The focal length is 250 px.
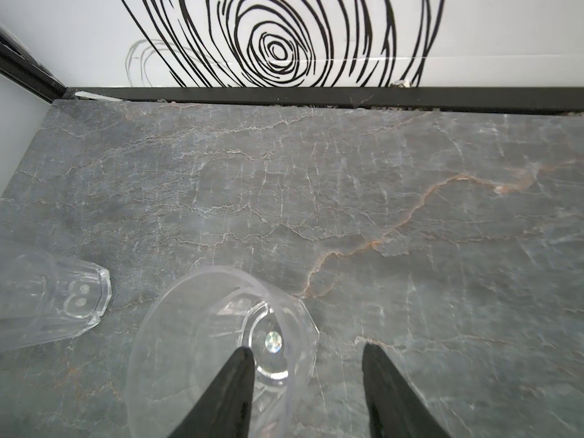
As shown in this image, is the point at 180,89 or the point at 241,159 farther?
the point at 180,89

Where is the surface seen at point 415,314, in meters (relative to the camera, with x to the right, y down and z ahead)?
(0.086, 0.062, 0.165)

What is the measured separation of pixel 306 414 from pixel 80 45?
495mm

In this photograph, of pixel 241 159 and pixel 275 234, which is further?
pixel 241 159

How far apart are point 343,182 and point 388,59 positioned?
12.3 cm

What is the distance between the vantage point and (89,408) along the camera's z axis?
0.229 meters

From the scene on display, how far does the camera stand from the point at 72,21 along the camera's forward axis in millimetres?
319

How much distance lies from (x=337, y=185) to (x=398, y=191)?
5.0cm

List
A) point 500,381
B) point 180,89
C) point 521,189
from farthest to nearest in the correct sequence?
point 180,89, point 521,189, point 500,381

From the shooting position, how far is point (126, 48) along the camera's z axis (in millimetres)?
330

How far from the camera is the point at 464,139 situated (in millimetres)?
187

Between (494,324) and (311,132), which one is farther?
(311,132)

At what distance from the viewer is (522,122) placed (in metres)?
0.176

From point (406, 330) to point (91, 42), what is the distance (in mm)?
484

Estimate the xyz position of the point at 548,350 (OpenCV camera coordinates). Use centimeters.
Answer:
(15.4, 7.3, 13.8)

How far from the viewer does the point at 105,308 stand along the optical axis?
0.255 meters

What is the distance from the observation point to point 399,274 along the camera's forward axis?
17.6 centimetres

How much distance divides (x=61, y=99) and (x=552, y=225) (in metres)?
0.661

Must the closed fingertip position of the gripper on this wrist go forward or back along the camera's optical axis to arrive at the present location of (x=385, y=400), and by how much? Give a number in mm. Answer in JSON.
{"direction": "back", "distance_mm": 27}

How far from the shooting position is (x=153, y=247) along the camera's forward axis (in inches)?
10.17

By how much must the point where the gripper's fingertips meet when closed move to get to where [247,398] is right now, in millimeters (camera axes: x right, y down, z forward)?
(-20, 9, -7)

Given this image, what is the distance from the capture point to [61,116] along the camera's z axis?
1.269ft

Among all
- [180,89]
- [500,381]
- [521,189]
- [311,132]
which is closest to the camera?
[500,381]

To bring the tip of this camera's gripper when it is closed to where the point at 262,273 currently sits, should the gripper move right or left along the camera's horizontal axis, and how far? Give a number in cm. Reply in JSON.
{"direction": "left", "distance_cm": 2.9}

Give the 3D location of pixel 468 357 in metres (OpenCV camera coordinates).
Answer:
(0.112, 0.082, 0.150)

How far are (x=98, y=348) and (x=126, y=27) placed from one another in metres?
0.331

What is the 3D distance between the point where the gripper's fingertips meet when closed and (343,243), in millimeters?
112
